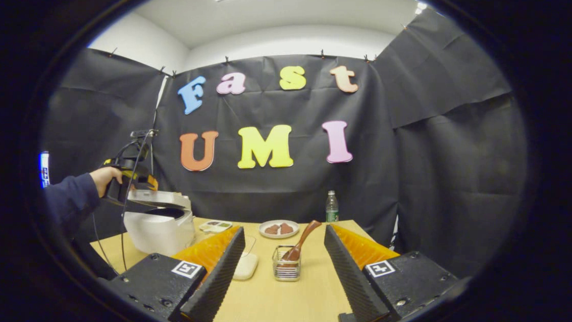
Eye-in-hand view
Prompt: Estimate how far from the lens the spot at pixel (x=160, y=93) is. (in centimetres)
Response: Estimated at 88.6 centimetres.

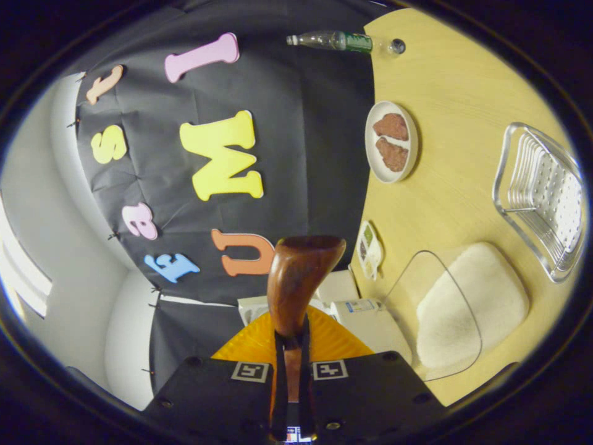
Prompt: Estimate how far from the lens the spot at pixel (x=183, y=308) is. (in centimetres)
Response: Estimated at 97.1 centimetres.

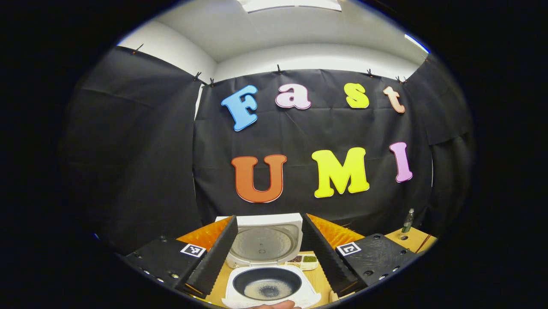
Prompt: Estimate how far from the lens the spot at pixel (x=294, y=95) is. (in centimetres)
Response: Estimated at 78.6 centimetres.

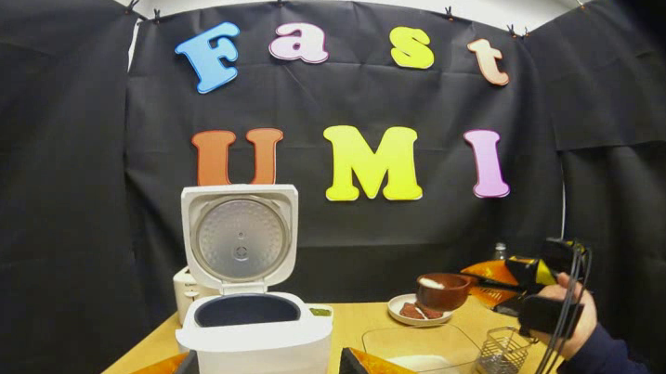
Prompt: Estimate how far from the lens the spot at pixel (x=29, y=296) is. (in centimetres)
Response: Estimated at 41.9 centimetres.

